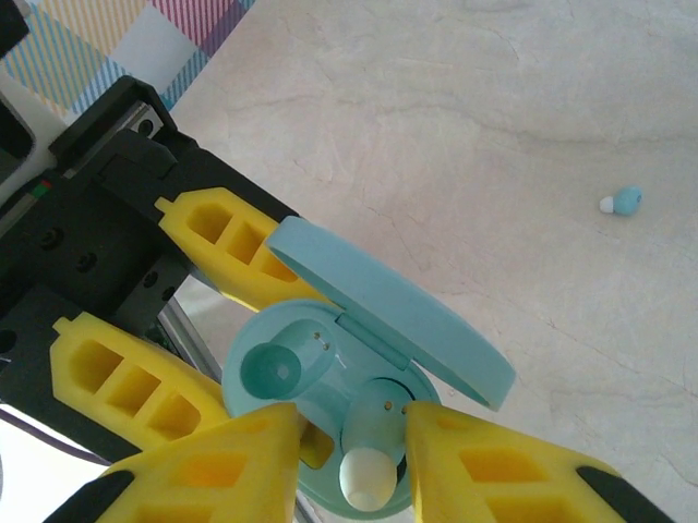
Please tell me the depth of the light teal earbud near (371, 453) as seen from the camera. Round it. 9 cm
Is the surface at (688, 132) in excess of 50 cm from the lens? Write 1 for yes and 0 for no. 0
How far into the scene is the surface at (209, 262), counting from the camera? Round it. 12 cm
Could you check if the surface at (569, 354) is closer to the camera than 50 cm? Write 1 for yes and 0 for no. 1
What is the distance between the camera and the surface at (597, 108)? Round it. 35 cm
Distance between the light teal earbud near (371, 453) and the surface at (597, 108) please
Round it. 37 cm
